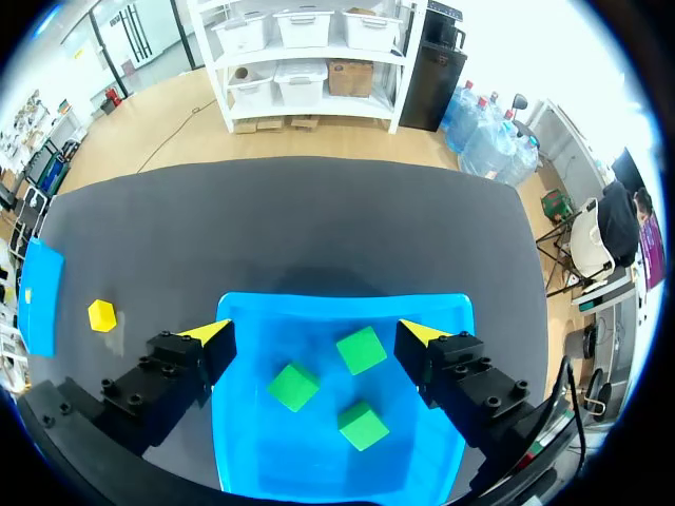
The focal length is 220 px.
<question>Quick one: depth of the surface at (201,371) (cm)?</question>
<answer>6.8 cm</answer>
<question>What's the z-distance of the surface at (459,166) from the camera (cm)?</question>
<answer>115.4 cm</answer>
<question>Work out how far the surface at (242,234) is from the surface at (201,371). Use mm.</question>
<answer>172 mm</answer>
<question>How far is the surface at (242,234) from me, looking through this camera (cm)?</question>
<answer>22.4 cm</answer>
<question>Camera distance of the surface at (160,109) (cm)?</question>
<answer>157.9 cm</answer>
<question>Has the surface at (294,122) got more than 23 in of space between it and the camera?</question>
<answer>yes</answer>
